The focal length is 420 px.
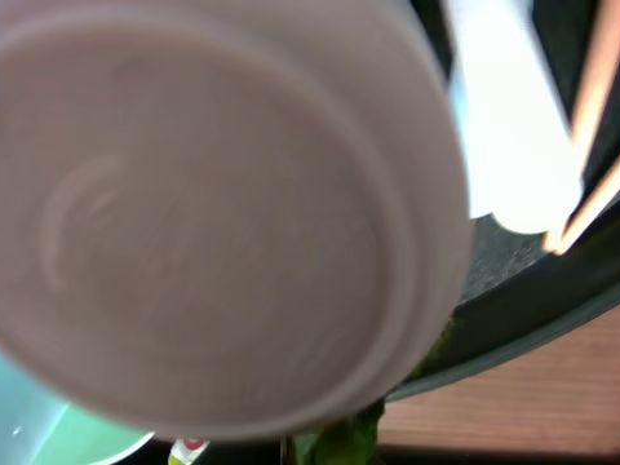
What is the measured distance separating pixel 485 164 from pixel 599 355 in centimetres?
12.1

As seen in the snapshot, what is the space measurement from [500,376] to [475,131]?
0.410 ft

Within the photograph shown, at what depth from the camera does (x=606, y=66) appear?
4.37 inches

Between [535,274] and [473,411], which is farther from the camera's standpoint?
[473,411]

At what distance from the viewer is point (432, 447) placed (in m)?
0.22

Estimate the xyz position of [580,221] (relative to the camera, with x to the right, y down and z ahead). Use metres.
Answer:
(0.084, -0.003, 0.135)

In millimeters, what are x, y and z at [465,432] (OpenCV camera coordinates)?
(78, 100, 214)

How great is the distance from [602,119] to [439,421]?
0.15 meters

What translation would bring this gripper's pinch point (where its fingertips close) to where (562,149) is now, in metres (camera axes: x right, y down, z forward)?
(0.076, -0.057, 0.025)

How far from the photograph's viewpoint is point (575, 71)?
4.46 inches

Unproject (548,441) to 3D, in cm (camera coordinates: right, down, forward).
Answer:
(12.2, 10.7, 22.1)

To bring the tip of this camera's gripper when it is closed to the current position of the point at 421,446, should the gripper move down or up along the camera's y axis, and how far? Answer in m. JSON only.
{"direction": "down", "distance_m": 0.077}

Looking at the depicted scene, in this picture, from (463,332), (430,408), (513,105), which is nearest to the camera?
(513,105)

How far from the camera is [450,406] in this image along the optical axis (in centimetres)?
20.2

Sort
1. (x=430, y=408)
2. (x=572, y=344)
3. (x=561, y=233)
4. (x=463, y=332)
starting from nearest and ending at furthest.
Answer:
1. (x=561, y=233)
2. (x=463, y=332)
3. (x=572, y=344)
4. (x=430, y=408)

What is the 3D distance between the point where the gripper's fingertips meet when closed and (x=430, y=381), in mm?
83

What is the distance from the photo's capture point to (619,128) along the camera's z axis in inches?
4.76

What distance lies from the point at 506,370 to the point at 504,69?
136 millimetres

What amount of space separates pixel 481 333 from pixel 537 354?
46 mm

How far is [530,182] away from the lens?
12.4 centimetres

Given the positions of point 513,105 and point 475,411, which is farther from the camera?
point 475,411

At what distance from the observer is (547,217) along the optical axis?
13.0cm

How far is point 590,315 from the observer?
14.1 cm

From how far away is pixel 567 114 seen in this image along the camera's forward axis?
0.12 meters

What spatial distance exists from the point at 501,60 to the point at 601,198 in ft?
0.19

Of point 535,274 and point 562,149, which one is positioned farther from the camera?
point 535,274
